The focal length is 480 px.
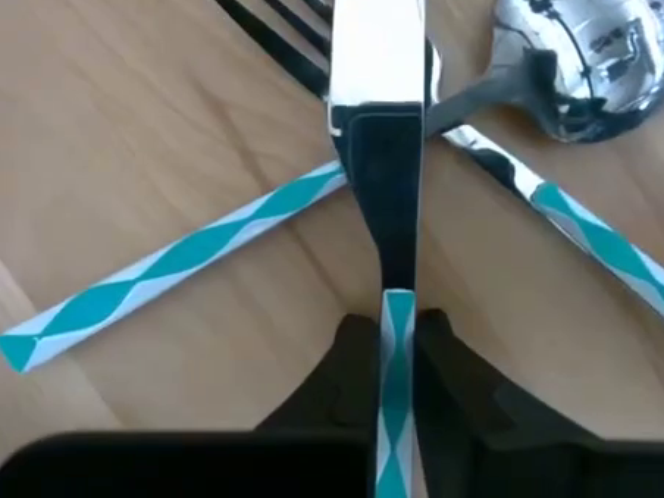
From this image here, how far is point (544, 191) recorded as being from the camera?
0.084 meters

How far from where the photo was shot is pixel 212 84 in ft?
0.306

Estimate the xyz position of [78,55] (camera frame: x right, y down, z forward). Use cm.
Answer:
(-5.1, -3.9, 9.6)

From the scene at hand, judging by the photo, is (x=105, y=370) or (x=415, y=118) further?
(x=105, y=370)

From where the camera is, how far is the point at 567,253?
0.088 meters

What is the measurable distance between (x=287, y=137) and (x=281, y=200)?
13 mm

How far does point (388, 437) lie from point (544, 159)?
0.201ft

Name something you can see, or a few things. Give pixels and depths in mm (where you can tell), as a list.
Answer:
- silver knife (378,72): 82 mm
- crossed fork (156,284)

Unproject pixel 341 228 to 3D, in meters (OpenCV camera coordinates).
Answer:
(0.002, -0.004, 0.095)

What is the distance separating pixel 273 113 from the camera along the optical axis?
9.3 cm

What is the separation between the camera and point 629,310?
8.8 cm

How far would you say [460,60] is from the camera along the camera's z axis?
0.086 metres

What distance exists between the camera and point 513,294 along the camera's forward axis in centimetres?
9.1

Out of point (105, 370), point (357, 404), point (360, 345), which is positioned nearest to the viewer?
point (357, 404)

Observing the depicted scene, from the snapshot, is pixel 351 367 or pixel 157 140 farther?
pixel 157 140

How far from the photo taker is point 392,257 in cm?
9.0

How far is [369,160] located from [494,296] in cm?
3.6

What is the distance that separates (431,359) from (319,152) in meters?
0.044
